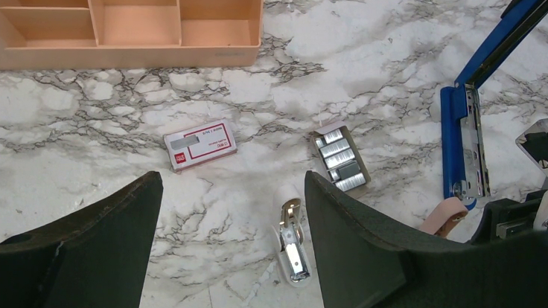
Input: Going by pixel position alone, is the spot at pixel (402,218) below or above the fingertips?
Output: below
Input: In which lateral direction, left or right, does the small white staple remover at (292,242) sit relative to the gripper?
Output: right
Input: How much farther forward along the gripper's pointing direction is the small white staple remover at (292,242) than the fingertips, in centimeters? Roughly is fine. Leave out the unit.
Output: 4
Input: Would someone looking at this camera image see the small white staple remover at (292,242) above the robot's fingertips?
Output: no
